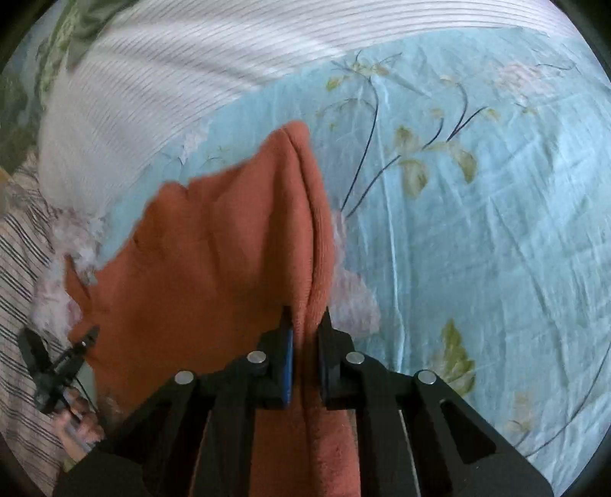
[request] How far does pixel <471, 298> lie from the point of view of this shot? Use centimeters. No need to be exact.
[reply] 9 cm
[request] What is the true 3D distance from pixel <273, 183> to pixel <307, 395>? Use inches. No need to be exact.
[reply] 5 in
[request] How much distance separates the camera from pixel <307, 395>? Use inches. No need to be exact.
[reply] 3 in
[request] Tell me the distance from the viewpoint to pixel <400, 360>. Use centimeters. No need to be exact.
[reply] 9 cm
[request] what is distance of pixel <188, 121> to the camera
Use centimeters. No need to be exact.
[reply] 31 cm
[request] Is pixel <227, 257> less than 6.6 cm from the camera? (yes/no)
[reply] no
